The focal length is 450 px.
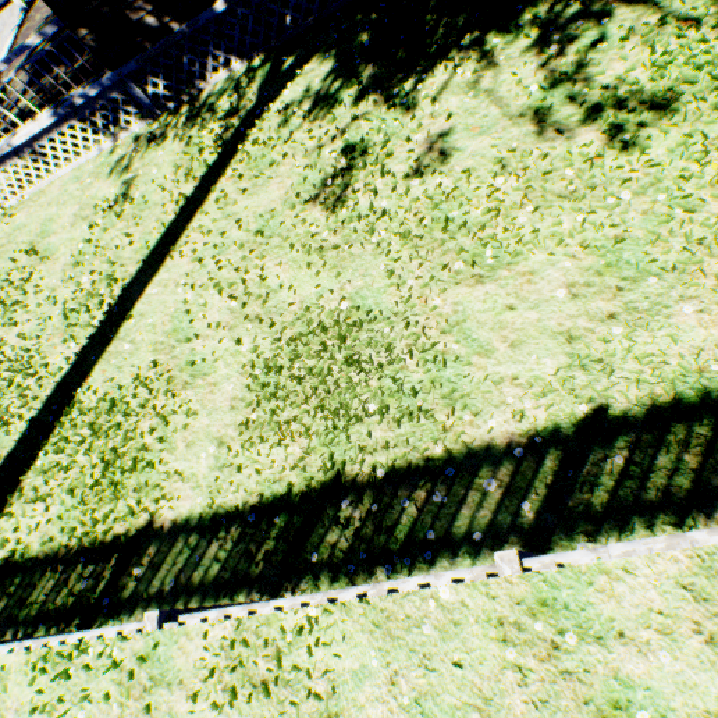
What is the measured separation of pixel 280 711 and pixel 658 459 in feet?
12.6

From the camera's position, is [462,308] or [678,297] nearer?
[678,297]

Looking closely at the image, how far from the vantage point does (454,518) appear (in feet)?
12.7

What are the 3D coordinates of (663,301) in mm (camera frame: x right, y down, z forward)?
(2681, -510, 3843)

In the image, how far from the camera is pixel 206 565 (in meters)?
4.77

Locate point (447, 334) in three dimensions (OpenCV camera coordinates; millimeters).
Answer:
(932, -256, 4626)

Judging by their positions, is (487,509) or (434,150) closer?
(487,509)

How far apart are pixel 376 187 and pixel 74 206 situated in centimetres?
727

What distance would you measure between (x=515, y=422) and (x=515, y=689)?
203 cm

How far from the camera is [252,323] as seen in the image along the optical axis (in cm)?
593

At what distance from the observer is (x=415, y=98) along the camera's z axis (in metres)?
6.32

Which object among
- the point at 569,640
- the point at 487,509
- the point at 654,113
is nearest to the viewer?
the point at 569,640

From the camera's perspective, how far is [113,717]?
4541 millimetres

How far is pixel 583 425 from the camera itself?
147 inches

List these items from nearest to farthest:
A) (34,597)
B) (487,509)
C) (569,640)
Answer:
(569,640) → (487,509) → (34,597)

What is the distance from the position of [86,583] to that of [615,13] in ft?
30.8

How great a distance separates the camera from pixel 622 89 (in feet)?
16.0

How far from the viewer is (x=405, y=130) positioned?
6143 millimetres

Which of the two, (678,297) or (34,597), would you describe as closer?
(678,297)

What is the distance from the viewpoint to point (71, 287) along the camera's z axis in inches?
327

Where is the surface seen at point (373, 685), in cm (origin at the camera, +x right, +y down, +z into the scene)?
(13, 269, 364)

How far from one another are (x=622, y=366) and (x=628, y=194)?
1.82 meters

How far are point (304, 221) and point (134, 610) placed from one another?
5135 mm
